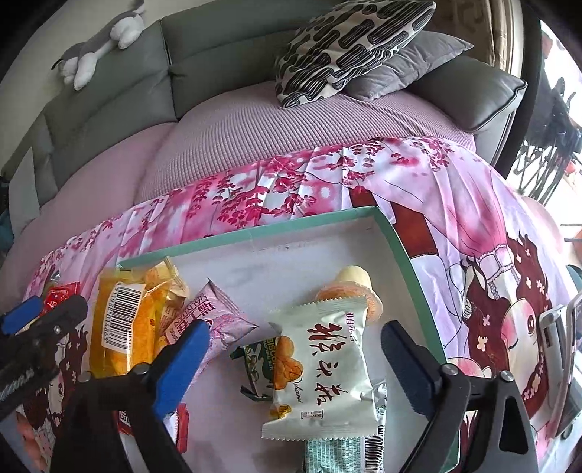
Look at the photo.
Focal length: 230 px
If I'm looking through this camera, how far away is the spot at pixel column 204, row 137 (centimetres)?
42.2 cm
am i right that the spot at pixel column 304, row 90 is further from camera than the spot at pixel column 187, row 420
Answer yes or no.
Yes
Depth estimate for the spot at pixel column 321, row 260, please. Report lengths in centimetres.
20.6 cm
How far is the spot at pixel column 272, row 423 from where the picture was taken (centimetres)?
9.3 cm
